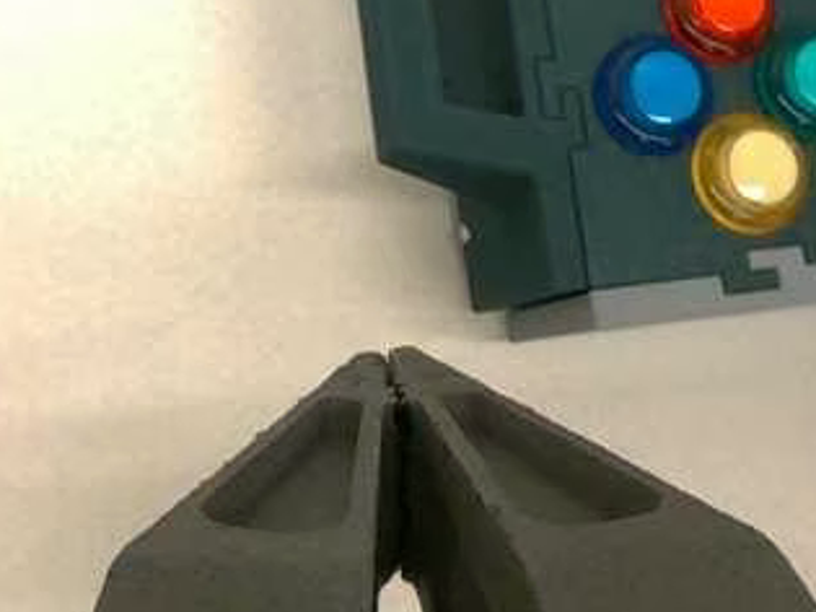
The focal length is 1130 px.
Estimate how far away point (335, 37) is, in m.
0.385
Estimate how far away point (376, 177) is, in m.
0.378
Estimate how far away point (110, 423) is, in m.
0.352
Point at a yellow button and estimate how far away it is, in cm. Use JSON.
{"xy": [749, 159], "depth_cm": 29.7}
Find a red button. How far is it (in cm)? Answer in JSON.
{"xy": [718, 3], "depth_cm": 30.3}
